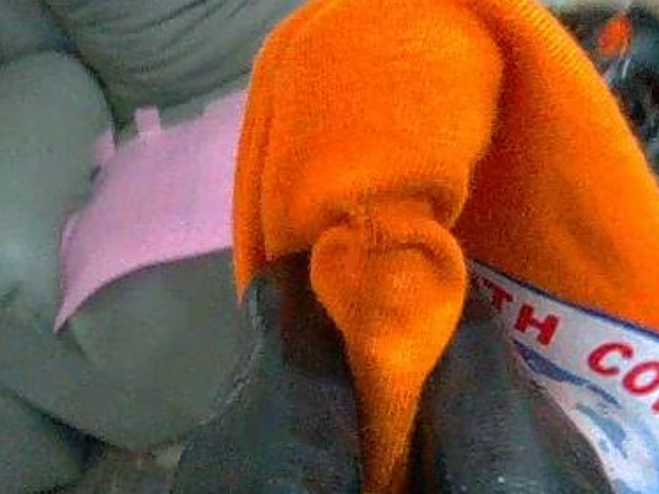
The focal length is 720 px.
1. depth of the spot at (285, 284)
Roughly 7.5 cm from the viewpoint.
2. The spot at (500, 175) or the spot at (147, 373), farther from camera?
Probably the spot at (147, 373).
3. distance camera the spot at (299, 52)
Depth: 7.4 cm.
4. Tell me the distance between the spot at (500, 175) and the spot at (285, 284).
Close to 3.0 cm.
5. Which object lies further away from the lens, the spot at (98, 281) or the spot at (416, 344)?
The spot at (98, 281) is further.
